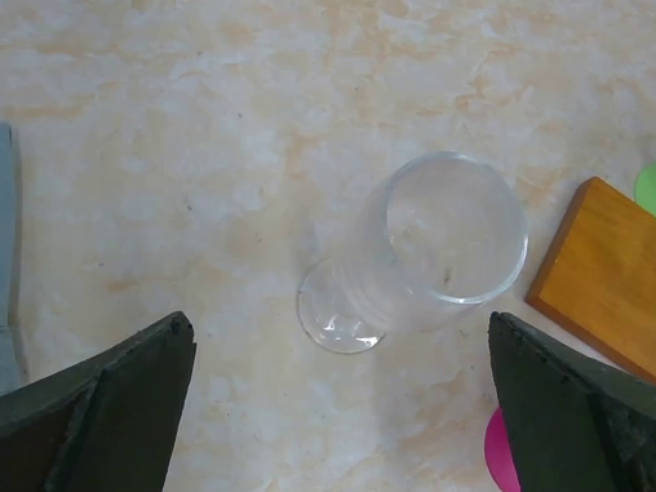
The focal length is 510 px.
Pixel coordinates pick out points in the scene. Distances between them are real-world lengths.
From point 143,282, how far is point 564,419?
0.284 m

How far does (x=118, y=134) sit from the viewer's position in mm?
352

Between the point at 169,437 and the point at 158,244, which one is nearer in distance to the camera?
the point at 169,437

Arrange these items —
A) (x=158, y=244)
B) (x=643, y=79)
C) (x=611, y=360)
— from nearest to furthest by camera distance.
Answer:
(x=158, y=244)
(x=611, y=360)
(x=643, y=79)

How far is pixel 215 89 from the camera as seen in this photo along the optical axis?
376 millimetres

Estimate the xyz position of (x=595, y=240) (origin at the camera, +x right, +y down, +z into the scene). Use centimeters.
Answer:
(20.4, -0.4, 37.8)

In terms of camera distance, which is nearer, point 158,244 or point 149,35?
point 158,244

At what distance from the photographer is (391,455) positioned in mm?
325

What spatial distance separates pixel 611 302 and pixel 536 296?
0.201 feet

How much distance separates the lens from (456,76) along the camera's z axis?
42.2 cm

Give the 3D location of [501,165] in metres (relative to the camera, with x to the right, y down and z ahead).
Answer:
(0.140, -0.064, 0.405)

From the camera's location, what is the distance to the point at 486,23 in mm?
445

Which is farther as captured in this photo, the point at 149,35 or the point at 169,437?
the point at 149,35

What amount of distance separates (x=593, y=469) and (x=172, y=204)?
1.011 feet

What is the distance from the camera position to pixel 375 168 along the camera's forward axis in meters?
0.383

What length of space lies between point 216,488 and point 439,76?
0.349 m

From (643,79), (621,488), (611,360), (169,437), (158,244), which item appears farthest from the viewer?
(643,79)

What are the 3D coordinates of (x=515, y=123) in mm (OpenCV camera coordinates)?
(157, -102, 420)

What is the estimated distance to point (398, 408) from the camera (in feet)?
1.097

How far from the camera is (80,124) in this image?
0.349 m

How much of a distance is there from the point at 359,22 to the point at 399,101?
0.252ft

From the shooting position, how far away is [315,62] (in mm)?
399

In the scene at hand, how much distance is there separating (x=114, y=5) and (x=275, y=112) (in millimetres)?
143
